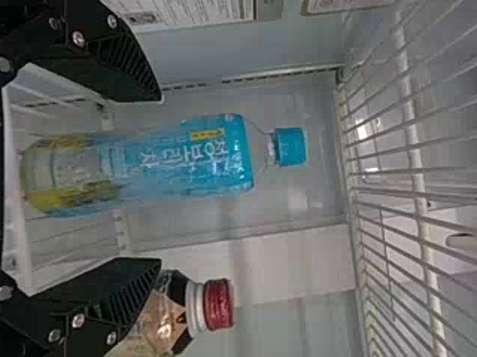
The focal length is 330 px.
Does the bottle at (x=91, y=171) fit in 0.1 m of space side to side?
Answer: yes
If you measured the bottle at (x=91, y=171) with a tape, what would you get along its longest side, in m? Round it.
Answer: 0.20 m
